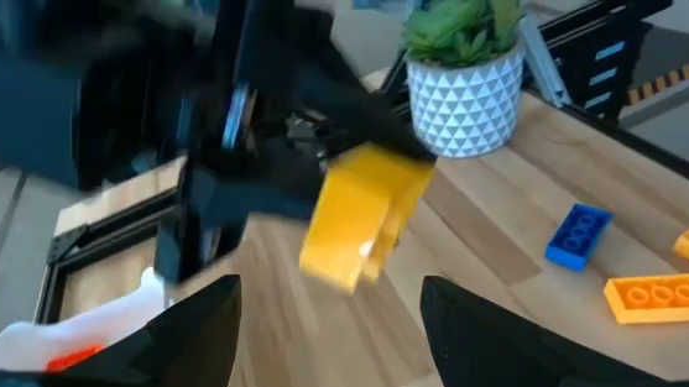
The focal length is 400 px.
For the fingertips to meet the orange-yellow block seen at (647, 298), what sideways, vertical and forward/back shift is required?
1) left by 26.2 cm, then down by 10.5 cm, then forward by 17.9 cm 2) left by 26.2 cm, then up by 10.5 cm, then forward by 17.9 cm 3) right by 26.2 cm, then up by 10.5 cm, then forward by 17.9 cm 4) right by 26.2 cm, then down by 10.5 cm, then forward by 17.9 cm

4)

The small blue studded plastic brick on the left side of the tool?
1) Yes 2) No

2)

Could you estimate how far the small blue studded plastic brick is from the camera?
1) 134.7 cm 2) 70.8 cm 3) 256.2 cm 4) 37.2 cm

4)

